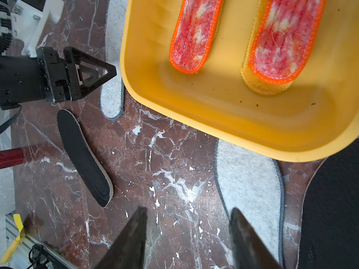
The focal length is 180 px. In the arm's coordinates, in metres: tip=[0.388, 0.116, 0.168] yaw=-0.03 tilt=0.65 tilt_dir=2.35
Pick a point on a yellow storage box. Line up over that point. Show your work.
Yellow storage box: pixel (240, 142)
Going straight down, the gripper lands at: (244, 152)
Offset right in the image: about 0.009 m (measured in the arm's xy plane; from this camera angle, the point appears left of the landing spot)
Offset up in the image: about 0.023 m
Image right, in the arm's axes = (cos(yaw), sin(yaw)) = (cos(-0.03), sin(-0.03)) = (1.000, -0.030)
Image up, in the arm's axes = (-sin(yaw), cos(yaw)) = (0.030, 1.000)
Move = offset right * image right + offset up * image up = 0.009 * (1.000, -0.030) + 0.023 * (0.030, 1.000) = (0.010, 0.023) m
Target = tip + move = (0.388, 0.116) + (0.010, 0.023) = (0.398, 0.139) m
Length of the move = sqrt(0.010^2 + 0.023^2) = 0.025 m
Lined up already (within 0.02 m)? 0.025 >= 0.02, so no
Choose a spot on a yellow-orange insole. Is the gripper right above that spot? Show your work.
Yellow-orange insole: pixel (265, 87)
Going straight down, the gripper lands at: (244, 152)
Offset right in the image: about 0.024 m
Offset up in the image: about 0.075 m
Image right, in the arm's axes = (cos(yaw), sin(yaw)) = (cos(-0.03), sin(-0.03)) = (1.000, -0.030)
Image up, in the arm's axes = (-sin(yaw), cos(yaw)) = (0.030, 1.000)
Move = offset right * image right + offset up * image up = 0.024 * (1.000, -0.030) + 0.075 * (0.030, 1.000) = (0.026, 0.074) m
Target = tip + move = (0.388, 0.116) + (0.026, 0.074) = (0.414, 0.190) m
Length of the move = sqrt(0.026^2 + 0.074^2) = 0.078 m
Lined up (within 0.02 m)? 0.078 >= 0.02, so no
